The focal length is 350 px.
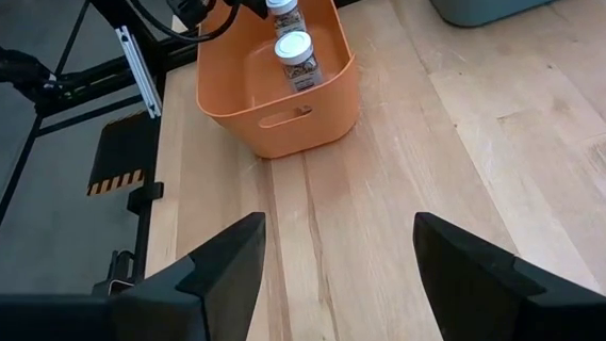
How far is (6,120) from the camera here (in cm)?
246.6

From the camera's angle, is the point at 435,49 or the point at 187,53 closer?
the point at 435,49

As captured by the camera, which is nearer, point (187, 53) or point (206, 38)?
point (206, 38)

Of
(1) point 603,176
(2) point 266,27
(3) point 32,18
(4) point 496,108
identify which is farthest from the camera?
(3) point 32,18

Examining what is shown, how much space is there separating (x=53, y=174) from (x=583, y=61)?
7.817 ft

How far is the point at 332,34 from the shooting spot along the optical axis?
0.519 m

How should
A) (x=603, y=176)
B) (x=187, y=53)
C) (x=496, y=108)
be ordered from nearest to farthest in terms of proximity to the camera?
(x=603, y=176) < (x=496, y=108) < (x=187, y=53)

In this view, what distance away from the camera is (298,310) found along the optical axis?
35.8 centimetres

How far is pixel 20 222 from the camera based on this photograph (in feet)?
6.148

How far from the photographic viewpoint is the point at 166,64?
0.643 metres

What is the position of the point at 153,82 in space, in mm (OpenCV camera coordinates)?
(-268, -158, 620)

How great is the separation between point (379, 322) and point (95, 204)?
1829mm

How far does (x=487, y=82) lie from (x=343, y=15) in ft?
0.879

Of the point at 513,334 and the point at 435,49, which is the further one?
the point at 435,49

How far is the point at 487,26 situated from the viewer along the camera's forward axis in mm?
472

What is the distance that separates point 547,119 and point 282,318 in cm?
36.2

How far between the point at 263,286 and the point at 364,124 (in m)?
0.235

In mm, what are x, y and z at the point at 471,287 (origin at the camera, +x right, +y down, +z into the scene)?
(36, 25, 74)

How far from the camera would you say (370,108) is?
0.461 m

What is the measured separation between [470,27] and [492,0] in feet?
0.159

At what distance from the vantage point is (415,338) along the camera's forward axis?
31.4 centimetres

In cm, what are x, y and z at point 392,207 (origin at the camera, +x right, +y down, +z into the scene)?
(9.9, 4.1, 38.4)

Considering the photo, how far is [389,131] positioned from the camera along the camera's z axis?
433mm
